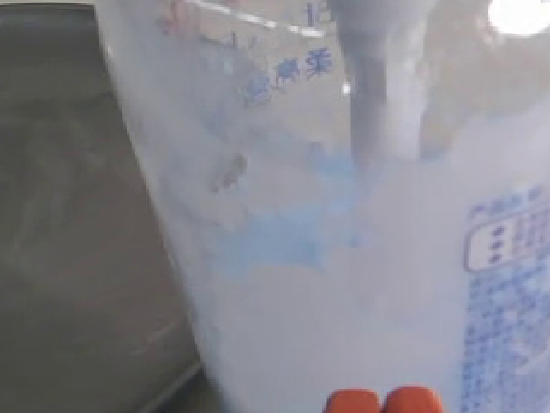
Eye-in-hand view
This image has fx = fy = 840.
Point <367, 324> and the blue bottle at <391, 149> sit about 3 cm from each other.
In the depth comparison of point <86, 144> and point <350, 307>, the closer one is point <350, 307>.
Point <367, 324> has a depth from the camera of 13 cm.
